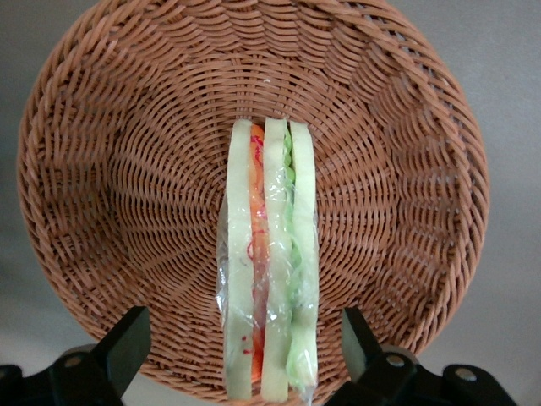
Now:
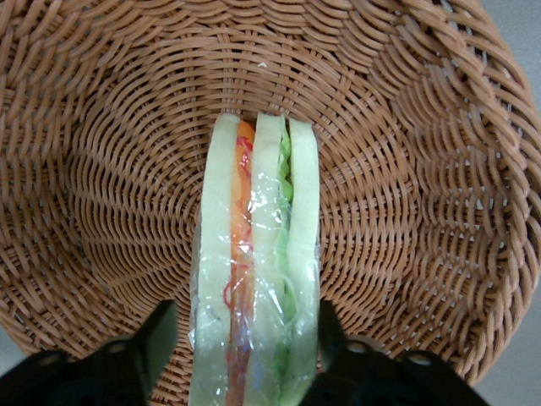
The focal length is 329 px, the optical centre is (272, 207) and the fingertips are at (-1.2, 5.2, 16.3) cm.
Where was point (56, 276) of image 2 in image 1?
[101, 259]
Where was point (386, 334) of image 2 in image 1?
[377, 296]
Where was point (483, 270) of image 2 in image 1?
[446, 232]
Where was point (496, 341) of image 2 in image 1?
[458, 286]
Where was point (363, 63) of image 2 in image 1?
[345, 76]
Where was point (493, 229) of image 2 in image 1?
[449, 199]
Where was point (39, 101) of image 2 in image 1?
[92, 115]
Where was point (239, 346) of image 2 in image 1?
[261, 283]
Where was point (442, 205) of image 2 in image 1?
[413, 184]
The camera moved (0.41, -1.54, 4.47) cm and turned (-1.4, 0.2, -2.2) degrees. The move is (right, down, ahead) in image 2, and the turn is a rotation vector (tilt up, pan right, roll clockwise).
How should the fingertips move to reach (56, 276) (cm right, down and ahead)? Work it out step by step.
Same point in image 1: (101, 259)
Lens distortion: small
Without the rotation = (101, 259) rotated by (1.4, -0.2, 2.2) degrees = (98, 244)
Disparity in x = 98 - 56 = 42 px
Pixels from centre = 98 - 272 = -174 px
Depth = (focal length × move right - pixels from centre × move ahead) / disparity = (329 × 0.41 - (-174) × 4.47) / 42 = (134.89 - (-777.78)) / 42 = 912.67 / 42 = 21.7 cm
Right of the camera ≈ -14.4 cm
Down from the camera ≈ 4.6 cm
From the fingertips = (right, down, depth) - fingertips = (-14.4, 4.6, 21.7) - (-1.2, 5.2, 16.3) = (-13.2, -0.6, 5.4) cm
Is that point where the fingertips would close? no
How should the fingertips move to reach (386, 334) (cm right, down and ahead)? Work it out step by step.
Same point in image 1: (377, 296)
Lens distortion: small
Without the rotation = (377, 296) rotated by (1.4, -0.2, 2.2) degrees = (372, 291)
Disparity in y = 291 - 334 = -43 px
Pixels from centre = 291 - 207 = 84 px
Depth = (focal length × move down - pixels from centre × move ahead) / disparity = (329 × (-1.54) - 84 × 4.47) / (-43) = (-506.66 - 375.48) / (-43) = -882.14 / (-43) = 20.5 cm
Right of the camera = (x - centre x) × depth / focal length = (386 - 272) × 20.5 / 329 = 7.1 cm
Down from the camera = (y - centre y) × depth / focal length = (334 - 207) × 20.5 / 329 = 7.9 cm
From the fingertips = (right, down, depth) - fingertips = (7.1, 7.9, 20.5) - (-1.2, 5.2, 16.3) = (8.3, 2.7, 4.2) cm
Is that point where the fingertips would close? no
